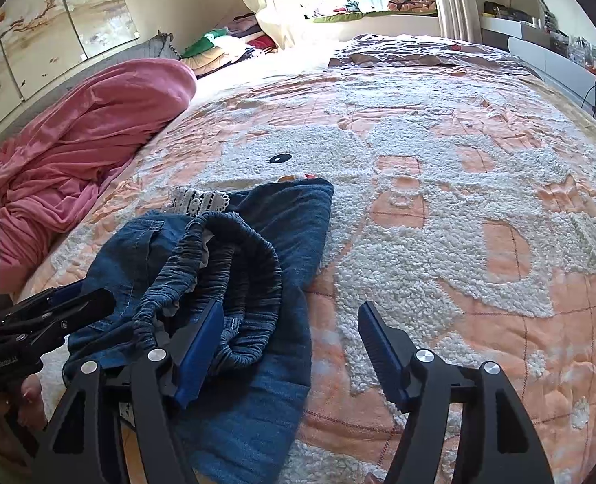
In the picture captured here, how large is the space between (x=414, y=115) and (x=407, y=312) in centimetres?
29.2

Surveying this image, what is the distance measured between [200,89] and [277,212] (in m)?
1.27

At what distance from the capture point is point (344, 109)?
1.183 feet

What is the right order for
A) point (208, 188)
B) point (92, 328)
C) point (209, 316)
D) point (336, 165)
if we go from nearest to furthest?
point (209, 316) < point (92, 328) < point (336, 165) < point (208, 188)

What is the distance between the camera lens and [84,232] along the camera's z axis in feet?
1.20

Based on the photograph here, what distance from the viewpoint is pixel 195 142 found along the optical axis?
0.47 m

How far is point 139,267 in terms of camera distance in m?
0.16

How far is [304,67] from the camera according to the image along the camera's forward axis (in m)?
0.70

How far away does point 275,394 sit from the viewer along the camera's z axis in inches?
4.39

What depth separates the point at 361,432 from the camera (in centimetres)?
9.9

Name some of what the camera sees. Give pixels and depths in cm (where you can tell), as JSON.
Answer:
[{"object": "pink blanket", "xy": [81, 137]}, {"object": "gathered waistband", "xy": [231, 260], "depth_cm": 14.6}, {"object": "pants", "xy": [251, 382], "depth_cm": 12.0}]

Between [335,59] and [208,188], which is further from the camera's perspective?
[335,59]

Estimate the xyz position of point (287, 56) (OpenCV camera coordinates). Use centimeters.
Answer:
(-5.0, -102.7, 110.3)

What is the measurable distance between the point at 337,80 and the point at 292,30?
2.07 meters

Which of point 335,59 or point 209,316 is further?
point 335,59

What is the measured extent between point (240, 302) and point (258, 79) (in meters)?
0.90

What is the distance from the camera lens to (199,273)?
0.453ft

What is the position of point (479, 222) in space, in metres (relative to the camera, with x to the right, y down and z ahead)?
(0.145, -0.016, 0.161)
